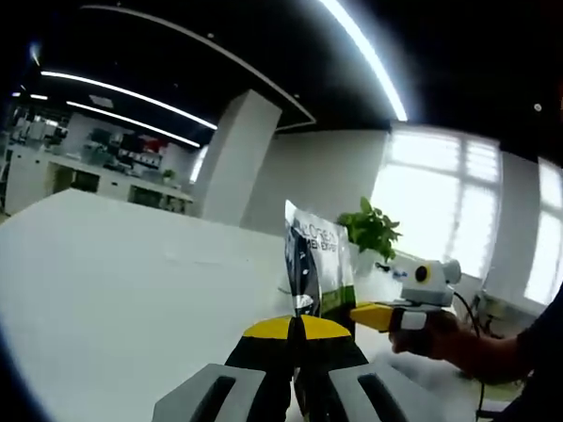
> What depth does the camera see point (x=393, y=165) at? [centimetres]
Depth: 235.4 cm.
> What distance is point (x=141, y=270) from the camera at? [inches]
Around 10.4 in.
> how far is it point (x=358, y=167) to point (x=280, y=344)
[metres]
Somewhere around 2.946 m.
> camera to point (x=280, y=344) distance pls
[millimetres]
Approximately 73 mm.
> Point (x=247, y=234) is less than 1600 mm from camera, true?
Yes.
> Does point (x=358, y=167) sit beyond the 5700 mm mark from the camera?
No.
